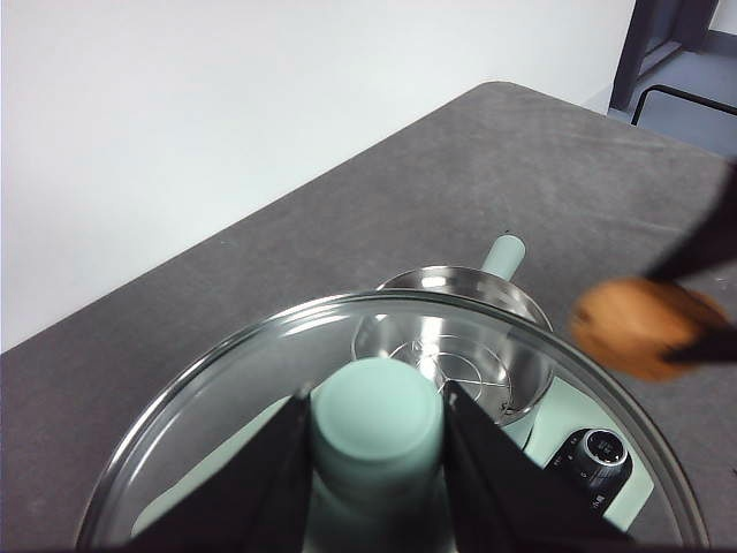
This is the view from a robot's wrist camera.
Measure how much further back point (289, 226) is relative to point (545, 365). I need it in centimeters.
Estimated 55.7 cm.

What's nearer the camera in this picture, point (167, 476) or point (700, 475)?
Pretty sure it's point (167, 476).

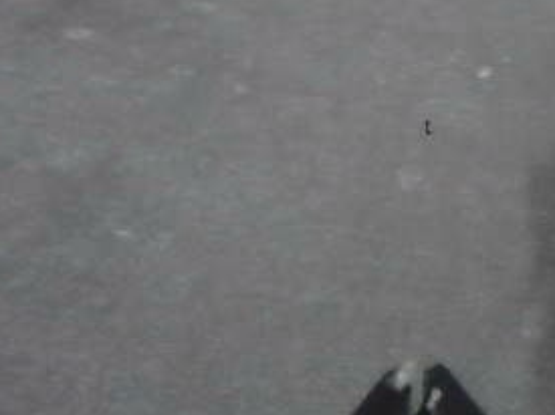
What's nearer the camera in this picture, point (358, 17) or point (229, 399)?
Pretty sure it's point (229, 399).

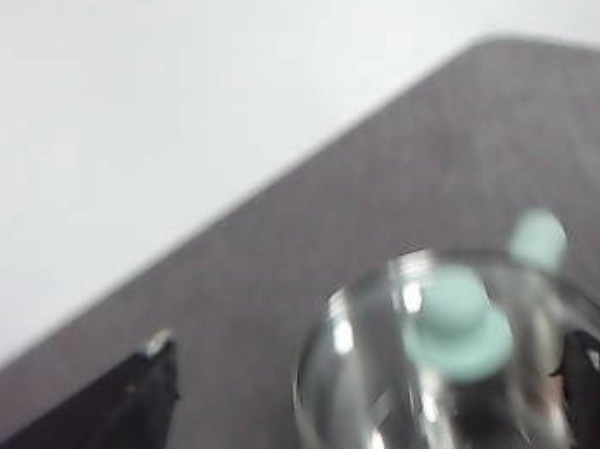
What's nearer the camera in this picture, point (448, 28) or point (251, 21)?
Pretty sure it's point (251, 21).

